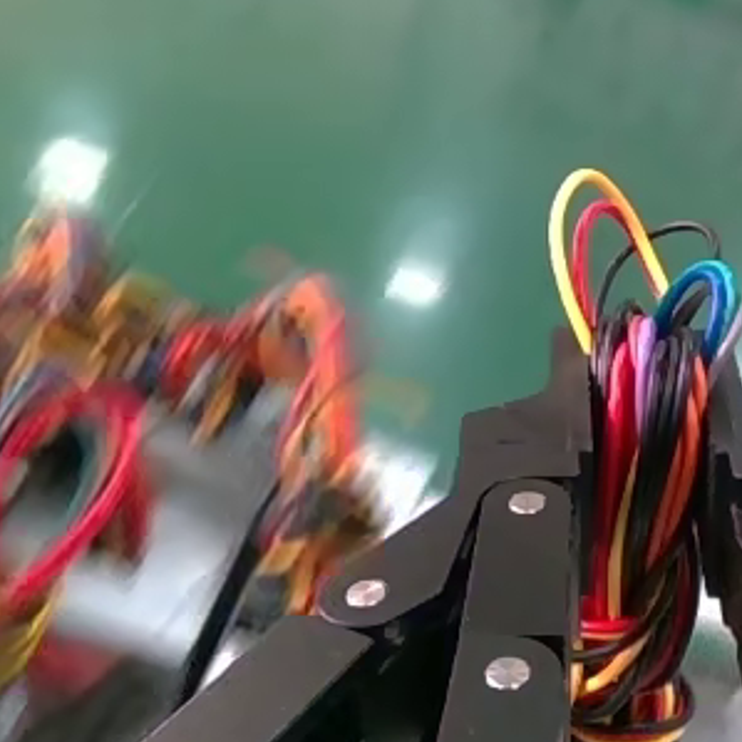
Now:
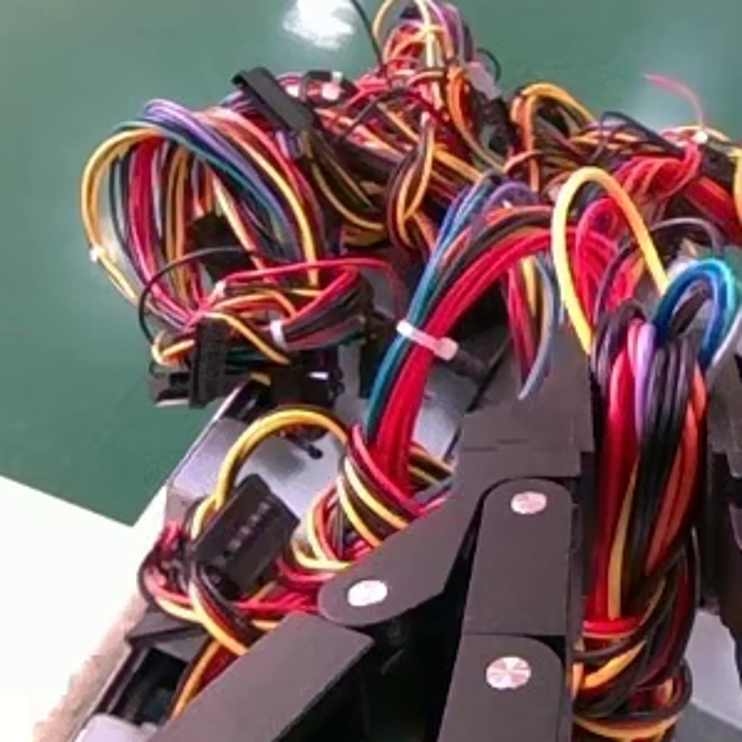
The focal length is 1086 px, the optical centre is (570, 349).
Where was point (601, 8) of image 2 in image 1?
[350, 157]
